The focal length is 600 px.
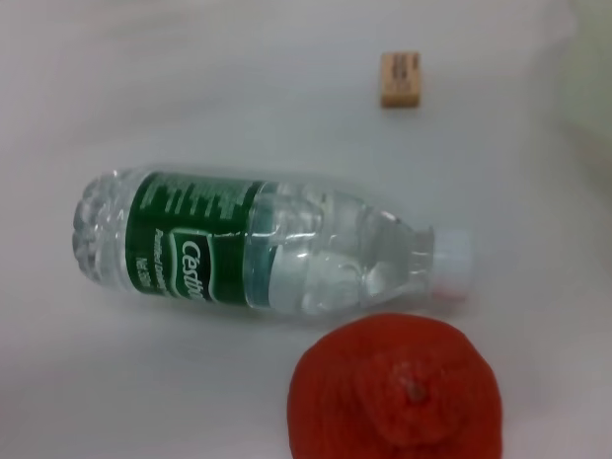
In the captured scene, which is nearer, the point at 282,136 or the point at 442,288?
the point at 442,288

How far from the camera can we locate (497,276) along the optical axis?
0.290 metres

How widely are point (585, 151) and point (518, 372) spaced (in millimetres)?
127

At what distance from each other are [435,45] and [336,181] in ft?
0.365

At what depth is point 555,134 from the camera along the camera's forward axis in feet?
1.060

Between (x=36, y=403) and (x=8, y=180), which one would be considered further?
(x=8, y=180)

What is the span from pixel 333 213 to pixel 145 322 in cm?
11.4

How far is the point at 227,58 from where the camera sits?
0.380 meters

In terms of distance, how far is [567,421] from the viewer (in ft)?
0.839

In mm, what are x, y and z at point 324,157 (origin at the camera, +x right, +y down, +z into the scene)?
(10, -41, 335)

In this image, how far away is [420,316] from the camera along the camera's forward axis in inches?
11.06

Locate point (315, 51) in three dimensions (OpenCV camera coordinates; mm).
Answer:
(6, -111, 374)

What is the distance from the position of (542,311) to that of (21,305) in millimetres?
261

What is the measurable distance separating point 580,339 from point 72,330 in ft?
0.801

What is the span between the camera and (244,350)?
0.289m

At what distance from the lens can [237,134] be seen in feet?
1.151

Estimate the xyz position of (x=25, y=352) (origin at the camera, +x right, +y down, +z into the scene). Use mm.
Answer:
(-140, 62, 303)

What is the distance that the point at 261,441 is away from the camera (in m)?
0.268

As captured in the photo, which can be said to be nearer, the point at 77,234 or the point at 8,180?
the point at 77,234

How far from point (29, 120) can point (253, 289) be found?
0.210 m

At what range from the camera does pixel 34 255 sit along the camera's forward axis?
329mm
